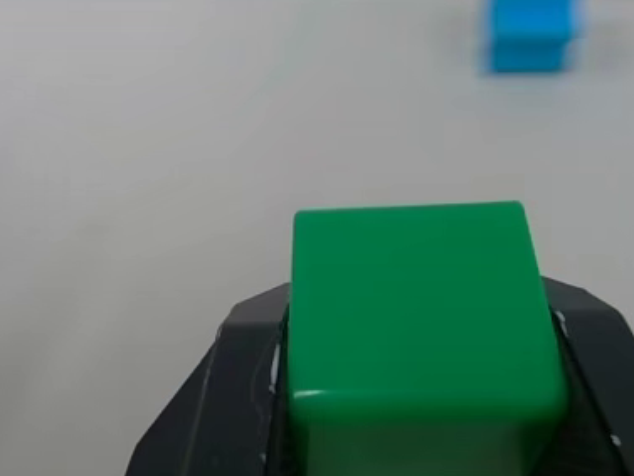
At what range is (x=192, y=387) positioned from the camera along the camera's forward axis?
0.066 metres

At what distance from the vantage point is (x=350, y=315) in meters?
0.073

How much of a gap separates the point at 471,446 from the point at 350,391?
0.016 meters

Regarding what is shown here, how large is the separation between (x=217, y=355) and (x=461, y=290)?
0.028m

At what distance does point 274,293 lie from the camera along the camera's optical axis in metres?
0.083

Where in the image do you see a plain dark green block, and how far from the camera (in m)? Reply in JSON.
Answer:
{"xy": [417, 345], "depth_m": 0.070}

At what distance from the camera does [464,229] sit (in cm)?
7.9

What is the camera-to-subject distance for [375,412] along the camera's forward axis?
0.067 metres

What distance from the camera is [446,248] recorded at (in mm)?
77

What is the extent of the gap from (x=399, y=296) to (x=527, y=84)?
17.5cm

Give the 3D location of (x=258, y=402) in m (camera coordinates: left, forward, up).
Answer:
(0.006, 0.063, -0.016)

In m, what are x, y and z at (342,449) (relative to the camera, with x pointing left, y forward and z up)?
(-0.003, 0.073, -0.024)

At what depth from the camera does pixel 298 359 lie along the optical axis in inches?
2.77

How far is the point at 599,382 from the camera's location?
6.3 cm

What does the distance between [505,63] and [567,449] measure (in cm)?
19.1
